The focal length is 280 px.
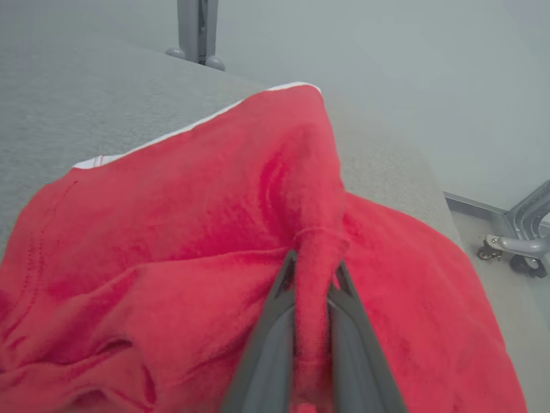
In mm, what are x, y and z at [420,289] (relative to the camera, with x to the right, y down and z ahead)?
(92, 53, 168)

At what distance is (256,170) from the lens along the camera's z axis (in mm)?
132

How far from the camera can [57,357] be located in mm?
110

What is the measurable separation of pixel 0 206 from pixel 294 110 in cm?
17.9

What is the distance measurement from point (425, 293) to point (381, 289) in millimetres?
31

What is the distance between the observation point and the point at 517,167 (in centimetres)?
73.1

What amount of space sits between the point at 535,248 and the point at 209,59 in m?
0.99

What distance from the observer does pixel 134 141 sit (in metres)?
0.24

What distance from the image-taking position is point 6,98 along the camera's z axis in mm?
237

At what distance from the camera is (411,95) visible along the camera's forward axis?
0.64 metres

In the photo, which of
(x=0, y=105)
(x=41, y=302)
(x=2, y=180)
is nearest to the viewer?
(x=41, y=302)

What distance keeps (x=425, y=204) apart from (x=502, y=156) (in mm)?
636

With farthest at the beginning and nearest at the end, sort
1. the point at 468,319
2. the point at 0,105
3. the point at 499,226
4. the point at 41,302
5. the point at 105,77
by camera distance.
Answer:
the point at 499,226 > the point at 105,77 > the point at 0,105 > the point at 468,319 > the point at 41,302

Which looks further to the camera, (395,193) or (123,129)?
(395,193)

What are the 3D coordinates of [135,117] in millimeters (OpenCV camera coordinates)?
(-117, -74, 257)

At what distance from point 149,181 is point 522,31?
0.73m

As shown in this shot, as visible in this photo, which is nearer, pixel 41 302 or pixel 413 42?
pixel 41 302

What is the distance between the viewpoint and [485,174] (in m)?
0.76

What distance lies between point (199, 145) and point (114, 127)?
0.12 m

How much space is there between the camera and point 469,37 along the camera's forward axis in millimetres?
538

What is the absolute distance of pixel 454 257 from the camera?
208 mm

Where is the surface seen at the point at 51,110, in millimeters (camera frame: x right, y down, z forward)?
(-171, -73, 238)

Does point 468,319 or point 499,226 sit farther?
point 499,226
